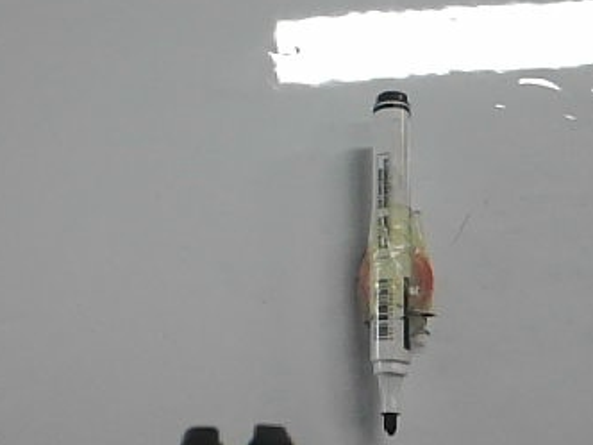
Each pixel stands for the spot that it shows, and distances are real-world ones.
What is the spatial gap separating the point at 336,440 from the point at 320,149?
0.122m

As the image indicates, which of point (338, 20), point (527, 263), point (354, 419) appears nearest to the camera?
point (354, 419)

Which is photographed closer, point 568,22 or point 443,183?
point 443,183

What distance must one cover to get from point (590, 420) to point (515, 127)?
0.415ft

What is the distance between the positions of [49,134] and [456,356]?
0.627 ft

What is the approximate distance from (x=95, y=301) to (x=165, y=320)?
0.029 meters

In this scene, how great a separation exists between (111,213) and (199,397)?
0.277 feet

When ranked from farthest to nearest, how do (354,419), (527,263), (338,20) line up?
(338,20)
(527,263)
(354,419)

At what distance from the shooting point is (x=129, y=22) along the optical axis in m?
0.393

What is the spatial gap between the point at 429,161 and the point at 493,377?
0.310ft

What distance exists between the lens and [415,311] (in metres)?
0.341

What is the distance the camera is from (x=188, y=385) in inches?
13.21

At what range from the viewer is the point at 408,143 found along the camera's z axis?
1.186ft

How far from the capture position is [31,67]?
0.380m

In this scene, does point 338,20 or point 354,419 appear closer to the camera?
point 354,419

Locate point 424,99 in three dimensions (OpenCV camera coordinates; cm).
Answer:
(5.6, -5.4, 39.2)

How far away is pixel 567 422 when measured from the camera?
34.7 centimetres

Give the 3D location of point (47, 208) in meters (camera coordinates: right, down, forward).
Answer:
(-0.103, -0.006, 0.357)

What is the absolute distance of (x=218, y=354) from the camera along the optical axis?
0.341 meters

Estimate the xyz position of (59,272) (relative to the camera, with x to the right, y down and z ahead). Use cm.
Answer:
(-9.5, 2.0, 34.7)

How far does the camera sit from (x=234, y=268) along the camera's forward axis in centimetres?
35.5

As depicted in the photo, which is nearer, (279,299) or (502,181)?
(279,299)

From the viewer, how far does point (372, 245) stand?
34.4 centimetres
